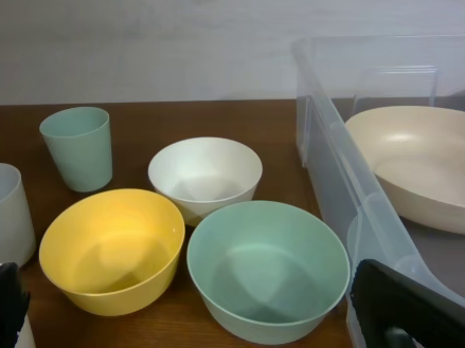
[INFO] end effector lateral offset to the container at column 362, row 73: right 8.4 inches
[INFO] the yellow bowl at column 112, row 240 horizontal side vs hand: left
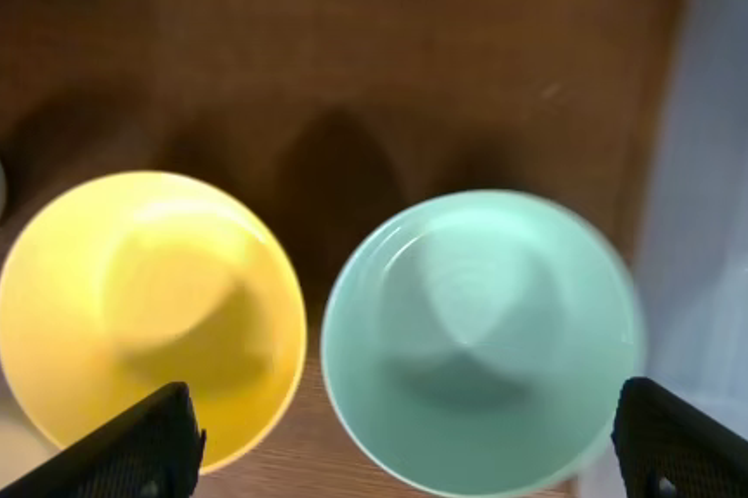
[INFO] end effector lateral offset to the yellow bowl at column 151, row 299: left 4.7 inches
